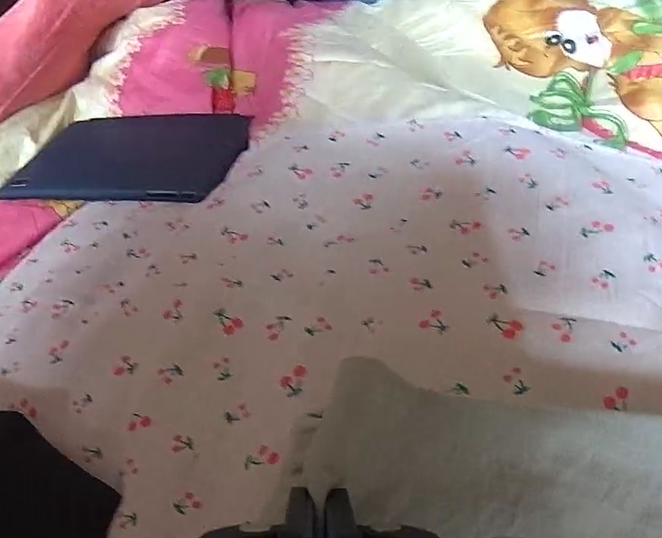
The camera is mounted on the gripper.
1. Measured from the camera, is the point at x=253, y=144 farther than the bed at x=474, y=253? Write 1 for yes and 0 for no.
1
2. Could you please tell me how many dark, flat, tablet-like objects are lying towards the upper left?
Just one
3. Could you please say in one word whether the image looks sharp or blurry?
Blurry
4. What's the camera depth reading for the point at x=77, y=117? Use a full sentence.
The estimated depth of the point at x=77, y=117 from the camera is 61.7 centimetres.
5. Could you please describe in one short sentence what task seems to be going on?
The gripper seems to be handling or arranging fabric on a bed.
6. How far does the point at x=524, y=309 lie from the point of view of this shot? Use a full sentence.
Seen from the camera, the point at x=524, y=309 lies at a depth of 27.2 centimetres.
7. dist the point at x=338, y=99 to the bed at x=474, y=253? Use a full sentence.
A straight line from the point at x=338, y=99 to the bed at x=474, y=253 would be 22.7 centimetres long.
